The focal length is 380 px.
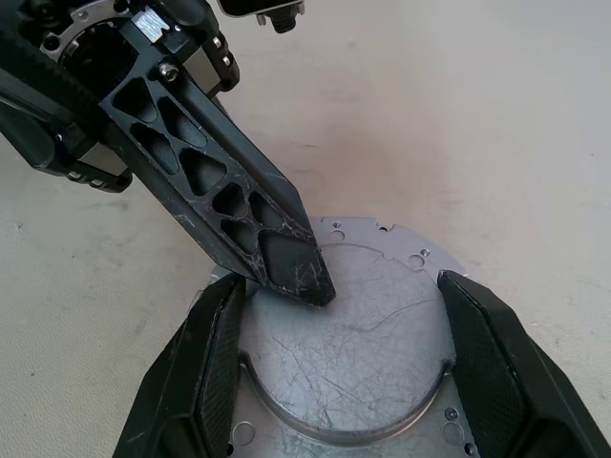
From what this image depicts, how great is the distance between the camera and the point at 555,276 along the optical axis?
130 millimetres

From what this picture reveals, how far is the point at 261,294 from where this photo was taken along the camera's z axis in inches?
4.02

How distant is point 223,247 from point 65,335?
0.260 ft

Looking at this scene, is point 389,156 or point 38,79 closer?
point 38,79

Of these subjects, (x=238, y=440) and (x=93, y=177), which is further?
(x=93, y=177)

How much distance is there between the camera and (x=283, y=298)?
0.332 feet

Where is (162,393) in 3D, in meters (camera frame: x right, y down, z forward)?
(-0.024, 0.029, 0.065)

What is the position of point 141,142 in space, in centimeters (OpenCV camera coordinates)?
(-4.0, -2.1, 9.4)

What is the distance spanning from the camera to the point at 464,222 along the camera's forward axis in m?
0.148

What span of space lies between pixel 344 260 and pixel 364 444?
4.7 centimetres

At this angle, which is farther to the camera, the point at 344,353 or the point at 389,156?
the point at 389,156

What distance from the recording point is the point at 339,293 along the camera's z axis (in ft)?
0.334

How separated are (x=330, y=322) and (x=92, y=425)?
79 millimetres

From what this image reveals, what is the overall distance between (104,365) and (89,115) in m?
0.080

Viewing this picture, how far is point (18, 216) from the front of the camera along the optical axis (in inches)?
6.59

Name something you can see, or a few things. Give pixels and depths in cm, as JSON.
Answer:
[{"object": "lid", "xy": [353, 334], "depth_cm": 9.5}]

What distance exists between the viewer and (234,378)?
0.284ft

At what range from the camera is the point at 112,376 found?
0.396ft
